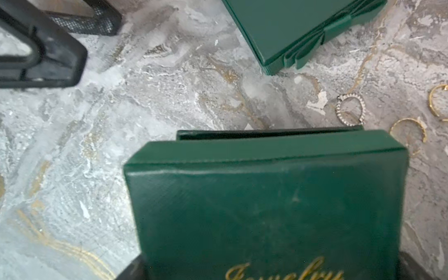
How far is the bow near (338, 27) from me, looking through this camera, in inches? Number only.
5
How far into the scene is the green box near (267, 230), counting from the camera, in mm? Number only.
82
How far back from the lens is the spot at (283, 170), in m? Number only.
0.08
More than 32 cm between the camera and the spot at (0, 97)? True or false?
False
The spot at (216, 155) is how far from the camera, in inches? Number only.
3
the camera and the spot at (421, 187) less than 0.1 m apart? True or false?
False
